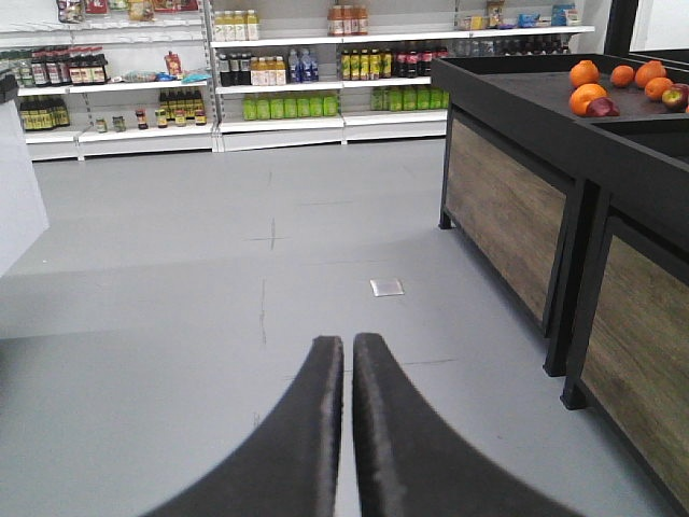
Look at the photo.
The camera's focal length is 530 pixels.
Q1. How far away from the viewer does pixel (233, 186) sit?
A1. 126.0 inches.

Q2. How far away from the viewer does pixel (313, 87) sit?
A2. 152.1 inches.

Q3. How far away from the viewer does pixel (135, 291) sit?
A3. 82.6 inches.

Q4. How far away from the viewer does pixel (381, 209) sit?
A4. 110.7 inches.

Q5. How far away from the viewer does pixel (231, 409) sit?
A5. 58.4 inches.

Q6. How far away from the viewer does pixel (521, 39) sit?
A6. 159.0 inches.

